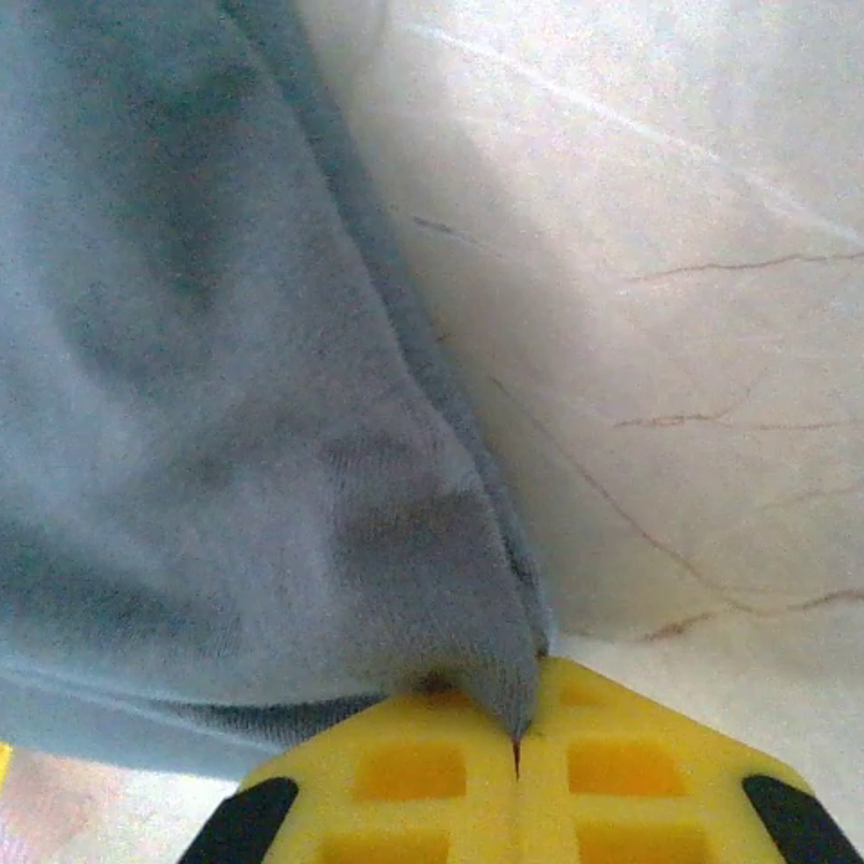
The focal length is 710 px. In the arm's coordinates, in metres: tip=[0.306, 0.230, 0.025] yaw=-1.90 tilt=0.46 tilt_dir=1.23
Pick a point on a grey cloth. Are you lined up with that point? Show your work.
Grey cloth: pixel (227, 526)
Spot straight below the gripper: (558, 632)
Offset right in the picture ≈ -0.044 m
Offset up in the picture ≈ 0.018 m
Picture right, in the arm's axes = (cos(yaw), sin(yaw)) = (cos(-1.90), sin(-1.90)) = (-0.323, -0.946)
Picture up, in the arm's axes = (-sin(yaw), cos(yaw)) = (0.946, -0.323)
Move = offset right × picture right + offset up × picture up = -0.044 × (-0.323, -0.946) + 0.018 × (0.946, -0.323) = (0.031, 0.036) m
Goal = tip + move = (0.306, 0.230) + (0.031, 0.036) = (0.337, 0.266) m
Length of the move = √(0.031² + 0.036²) = 0.048 m
Lined up (within 0.02 m)? 0.048 ≥ 0.02, so no
